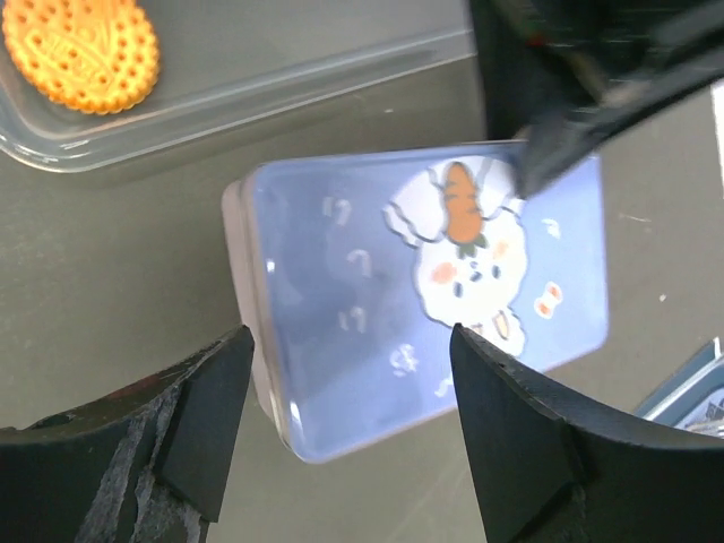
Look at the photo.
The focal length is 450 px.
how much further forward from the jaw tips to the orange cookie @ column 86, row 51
around 0.084 metres
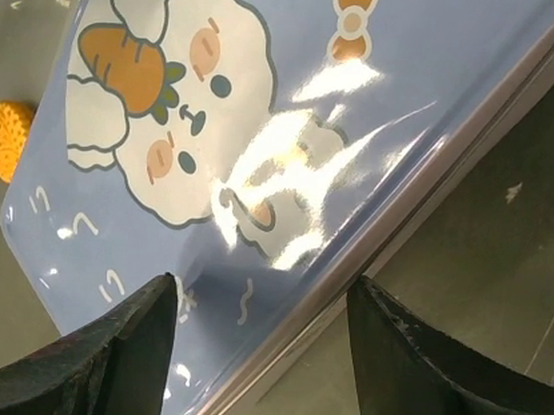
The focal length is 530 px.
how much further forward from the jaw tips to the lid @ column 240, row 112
around 0.026 metres
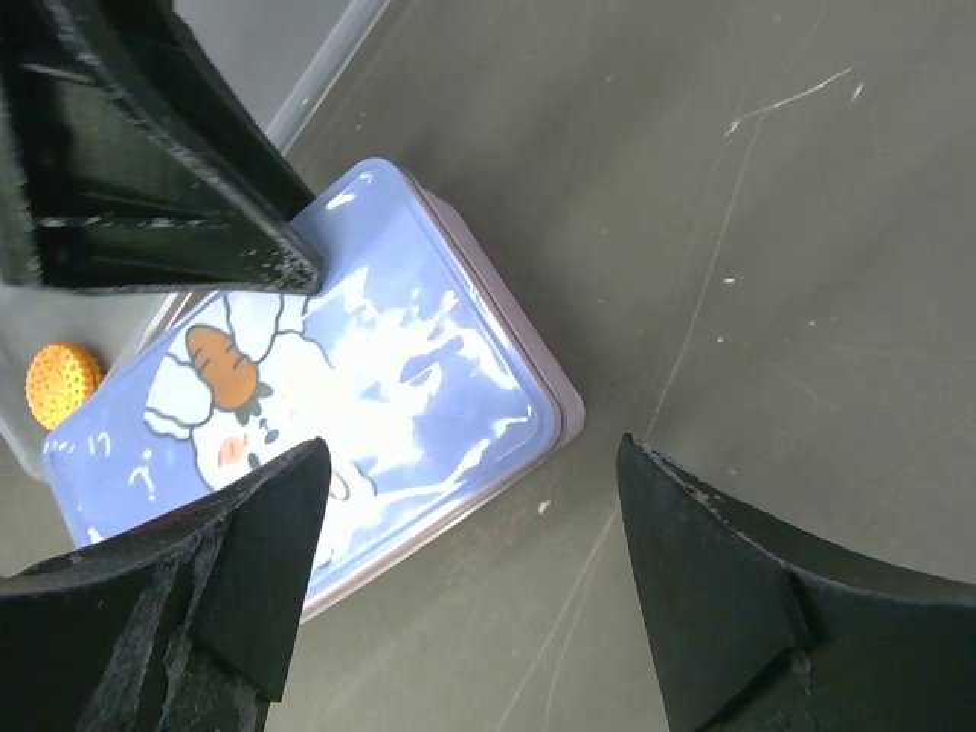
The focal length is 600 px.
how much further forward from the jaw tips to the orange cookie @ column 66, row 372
around 0.118 metres
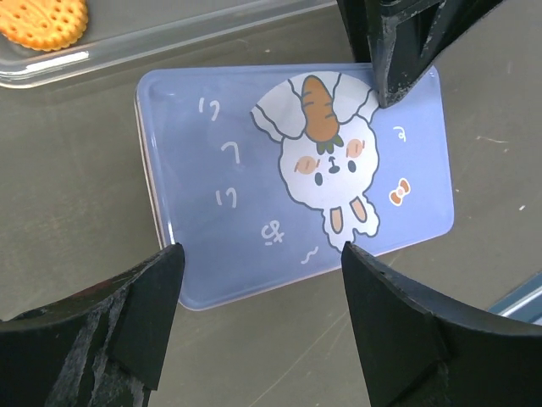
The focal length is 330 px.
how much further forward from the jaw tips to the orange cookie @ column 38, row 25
around 0.102 metres
